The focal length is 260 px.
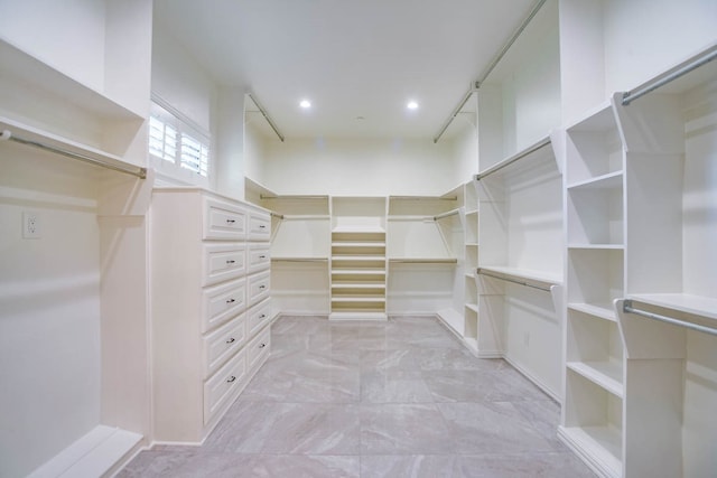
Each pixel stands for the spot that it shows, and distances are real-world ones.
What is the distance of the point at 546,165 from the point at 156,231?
2.82m

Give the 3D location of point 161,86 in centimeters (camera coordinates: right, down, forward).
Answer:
(-154, -120, 205)

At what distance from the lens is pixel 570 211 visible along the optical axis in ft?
5.03

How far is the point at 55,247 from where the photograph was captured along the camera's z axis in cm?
131

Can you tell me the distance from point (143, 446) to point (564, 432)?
2.45 m

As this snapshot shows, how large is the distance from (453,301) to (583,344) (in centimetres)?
267

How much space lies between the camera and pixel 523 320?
2.41m

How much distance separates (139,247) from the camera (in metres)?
1.50

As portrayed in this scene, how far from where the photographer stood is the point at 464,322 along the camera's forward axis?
3.07 meters

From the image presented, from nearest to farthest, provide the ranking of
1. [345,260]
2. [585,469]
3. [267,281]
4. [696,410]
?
[696,410]
[585,469]
[267,281]
[345,260]

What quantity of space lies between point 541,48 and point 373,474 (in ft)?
10.6

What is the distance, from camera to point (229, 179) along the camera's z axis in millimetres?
2836

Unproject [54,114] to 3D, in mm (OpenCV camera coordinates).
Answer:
(-1504, -615, 1291)

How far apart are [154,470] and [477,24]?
353 cm

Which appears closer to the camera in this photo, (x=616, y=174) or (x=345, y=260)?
(x=616, y=174)

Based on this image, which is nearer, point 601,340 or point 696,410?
point 696,410

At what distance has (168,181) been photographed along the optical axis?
6.84ft

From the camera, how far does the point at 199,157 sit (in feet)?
8.38

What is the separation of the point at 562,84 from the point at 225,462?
2879 mm

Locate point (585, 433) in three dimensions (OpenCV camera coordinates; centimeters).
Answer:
(132, 113, 151)

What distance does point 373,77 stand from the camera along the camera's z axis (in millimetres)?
2648

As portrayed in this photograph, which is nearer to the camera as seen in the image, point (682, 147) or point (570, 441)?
point (682, 147)

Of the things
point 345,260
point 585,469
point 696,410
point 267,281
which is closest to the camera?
point 696,410
